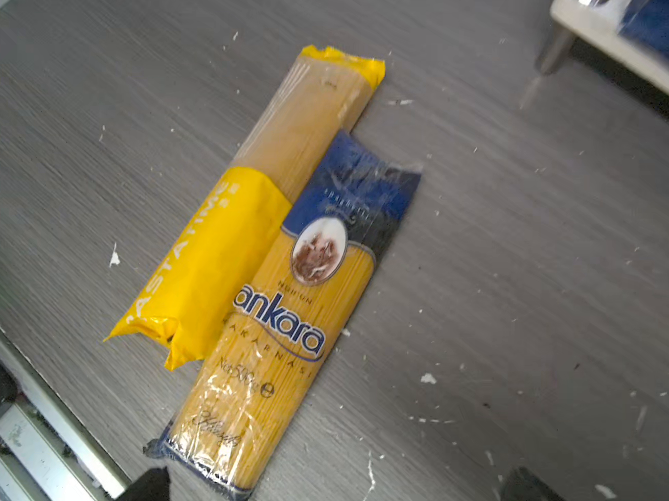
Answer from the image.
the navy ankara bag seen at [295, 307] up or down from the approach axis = Down.
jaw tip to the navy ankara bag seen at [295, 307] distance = 16.7 centimetres.
